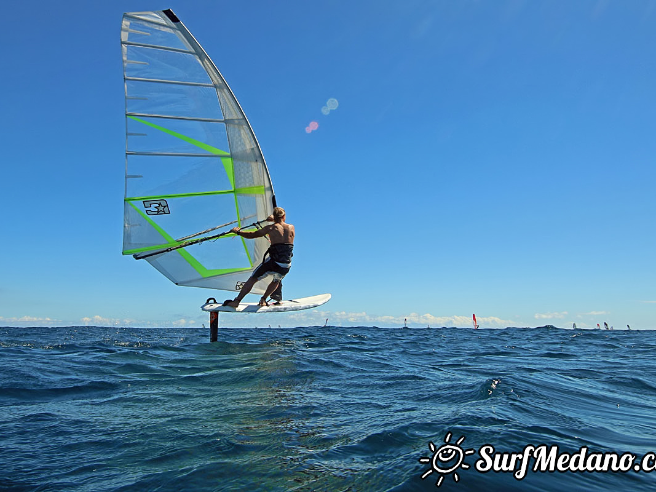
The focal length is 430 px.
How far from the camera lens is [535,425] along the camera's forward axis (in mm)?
4489

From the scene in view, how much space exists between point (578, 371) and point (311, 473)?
27.1ft

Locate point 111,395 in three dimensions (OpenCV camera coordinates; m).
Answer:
(-3.07, 2.12, 6.07)

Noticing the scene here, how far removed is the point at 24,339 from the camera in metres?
17.6

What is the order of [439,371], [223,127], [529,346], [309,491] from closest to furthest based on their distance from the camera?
[309,491] → [439,371] → [223,127] → [529,346]

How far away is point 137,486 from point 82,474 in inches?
23.6

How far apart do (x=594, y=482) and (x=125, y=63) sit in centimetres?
1197

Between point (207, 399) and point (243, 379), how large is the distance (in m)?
1.30

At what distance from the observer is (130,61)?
1061cm

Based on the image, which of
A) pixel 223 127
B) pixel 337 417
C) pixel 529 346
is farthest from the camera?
pixel 529 346

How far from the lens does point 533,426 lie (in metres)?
4.43

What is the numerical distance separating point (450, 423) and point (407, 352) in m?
8.79

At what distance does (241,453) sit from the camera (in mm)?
3689

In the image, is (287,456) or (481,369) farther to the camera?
(481,369)

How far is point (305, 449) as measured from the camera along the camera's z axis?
12.4ft

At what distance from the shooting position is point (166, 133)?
436 inches

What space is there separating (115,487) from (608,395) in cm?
700

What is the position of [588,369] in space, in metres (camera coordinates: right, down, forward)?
(5.96, 2.82, 9.73)

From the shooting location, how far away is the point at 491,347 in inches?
670

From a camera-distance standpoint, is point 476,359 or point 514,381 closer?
point 514,381

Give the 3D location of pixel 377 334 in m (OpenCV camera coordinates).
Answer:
(3.03, 5.48, 26.31)

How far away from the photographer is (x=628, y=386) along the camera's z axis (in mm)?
7609

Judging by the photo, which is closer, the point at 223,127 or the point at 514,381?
the point at 514,381
